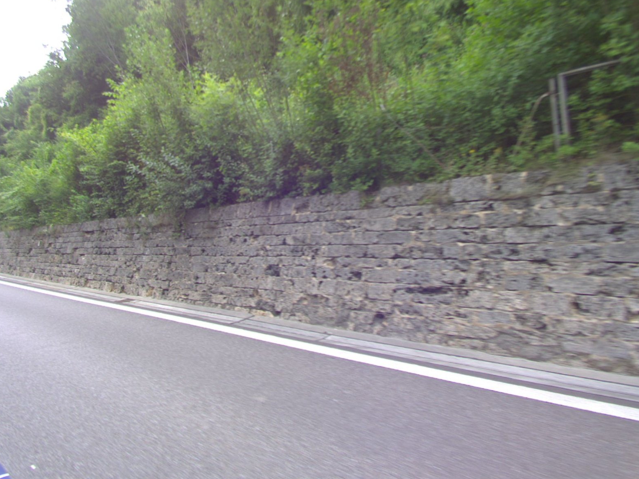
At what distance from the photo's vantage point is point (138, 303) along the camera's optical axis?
9.93m

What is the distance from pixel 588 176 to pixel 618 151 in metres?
0.40

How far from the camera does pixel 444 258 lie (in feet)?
19.2

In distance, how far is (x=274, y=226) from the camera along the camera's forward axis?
318 inches

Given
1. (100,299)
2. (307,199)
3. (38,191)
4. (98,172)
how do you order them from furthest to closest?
(38,191), (98,172), (100,299), (307,199)

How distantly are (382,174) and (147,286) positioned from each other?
664 cm

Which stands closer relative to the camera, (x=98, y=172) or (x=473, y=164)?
(x=473, y=164)

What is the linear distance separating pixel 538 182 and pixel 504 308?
160 cm

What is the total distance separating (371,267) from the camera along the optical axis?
21.4 ft

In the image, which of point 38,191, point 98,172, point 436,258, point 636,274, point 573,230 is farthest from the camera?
point 38,191

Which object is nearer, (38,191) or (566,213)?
(566,213)

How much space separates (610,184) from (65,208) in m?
18.0

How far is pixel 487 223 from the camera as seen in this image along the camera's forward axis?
5.63m

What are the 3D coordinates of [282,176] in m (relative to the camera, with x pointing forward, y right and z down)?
(8.61, -0.80, -1.31)

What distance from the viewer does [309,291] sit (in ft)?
23.1

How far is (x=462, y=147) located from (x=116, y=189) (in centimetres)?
1121

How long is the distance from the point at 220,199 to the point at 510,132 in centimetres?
608

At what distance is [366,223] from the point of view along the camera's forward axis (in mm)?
6745

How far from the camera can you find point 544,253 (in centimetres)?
513

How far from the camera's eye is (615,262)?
183 inches

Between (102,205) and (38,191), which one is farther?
(38,191)

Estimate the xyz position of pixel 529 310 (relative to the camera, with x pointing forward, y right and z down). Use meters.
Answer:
(5.07, 2.50, 0.82)

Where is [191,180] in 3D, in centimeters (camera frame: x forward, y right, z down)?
(998, -320, -144)
